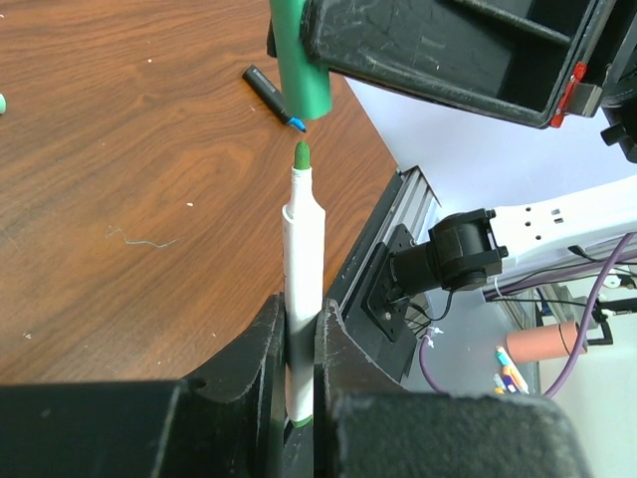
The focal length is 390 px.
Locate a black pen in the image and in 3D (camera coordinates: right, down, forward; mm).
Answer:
(271,92), at (-63, -175, 451)

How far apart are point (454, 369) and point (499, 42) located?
556 mm

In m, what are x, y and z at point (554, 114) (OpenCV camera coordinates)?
(0.071, -0.040, 0.119)

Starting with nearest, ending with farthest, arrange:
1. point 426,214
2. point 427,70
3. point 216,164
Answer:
point 427,70
point 216,164
point 426,214

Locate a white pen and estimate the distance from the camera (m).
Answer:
(304, 249), 0.112 m

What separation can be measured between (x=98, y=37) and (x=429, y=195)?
1.982 feet

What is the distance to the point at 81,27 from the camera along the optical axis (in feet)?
1.000

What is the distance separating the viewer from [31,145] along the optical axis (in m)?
0.248

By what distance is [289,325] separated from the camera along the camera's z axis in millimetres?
127

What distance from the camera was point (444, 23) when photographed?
0.098m

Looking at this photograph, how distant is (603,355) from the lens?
224.9 cm

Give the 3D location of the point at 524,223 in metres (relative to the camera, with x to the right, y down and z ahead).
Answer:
(0.222, -0.021, 0.430)

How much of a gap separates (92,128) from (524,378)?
867 mm

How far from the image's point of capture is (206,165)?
0.357 metres

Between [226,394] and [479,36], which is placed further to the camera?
[479,36]

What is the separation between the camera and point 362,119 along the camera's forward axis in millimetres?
659

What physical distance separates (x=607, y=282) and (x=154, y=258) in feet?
4.405

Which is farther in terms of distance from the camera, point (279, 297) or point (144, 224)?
point (144, 224)

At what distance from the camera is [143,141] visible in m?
0.314
